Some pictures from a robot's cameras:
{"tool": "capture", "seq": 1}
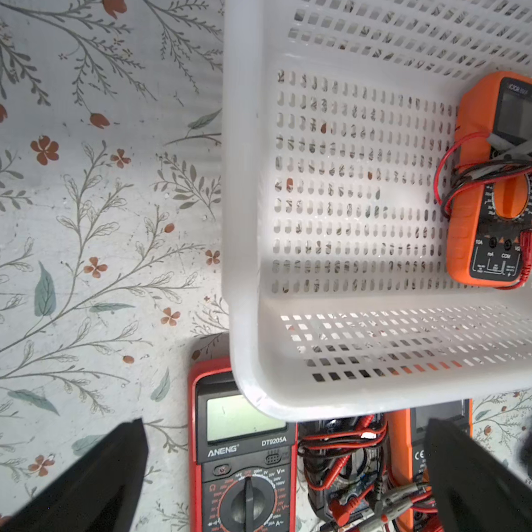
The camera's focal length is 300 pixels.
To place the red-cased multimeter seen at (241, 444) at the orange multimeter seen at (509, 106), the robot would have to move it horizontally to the right in the image.
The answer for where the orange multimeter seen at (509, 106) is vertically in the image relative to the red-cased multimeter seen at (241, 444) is up.
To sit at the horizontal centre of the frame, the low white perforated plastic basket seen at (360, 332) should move left.
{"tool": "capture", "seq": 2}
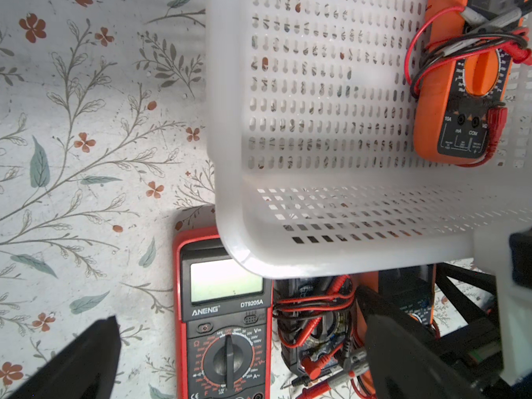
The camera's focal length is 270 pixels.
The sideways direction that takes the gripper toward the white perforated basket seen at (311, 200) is right.
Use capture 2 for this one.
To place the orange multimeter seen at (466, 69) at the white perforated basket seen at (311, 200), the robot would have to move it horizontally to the left in the image.
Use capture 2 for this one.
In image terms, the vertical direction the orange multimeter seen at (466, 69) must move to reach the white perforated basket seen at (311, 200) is down.
